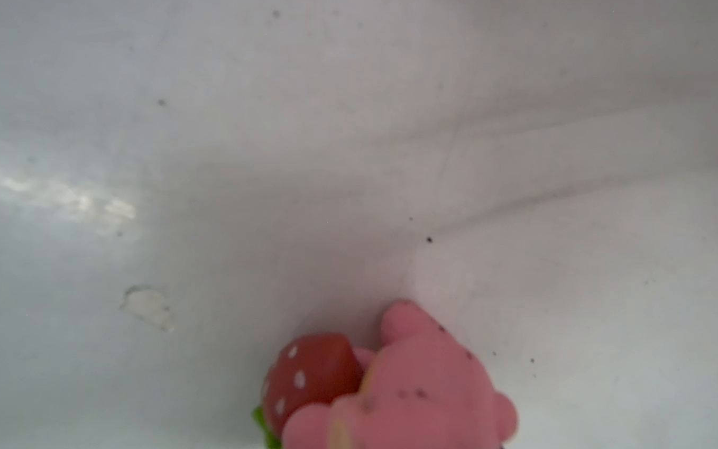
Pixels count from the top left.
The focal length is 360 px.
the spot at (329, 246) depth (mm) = 77
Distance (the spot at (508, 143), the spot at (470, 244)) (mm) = 24
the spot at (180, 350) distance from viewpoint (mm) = 80
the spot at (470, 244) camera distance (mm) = 85
